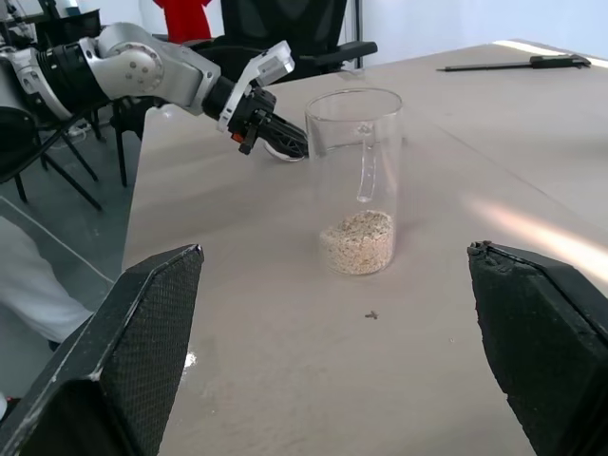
width across the oatmeal ... 5.5 cm.
depth of the oatmeal ... 27.6 cm.
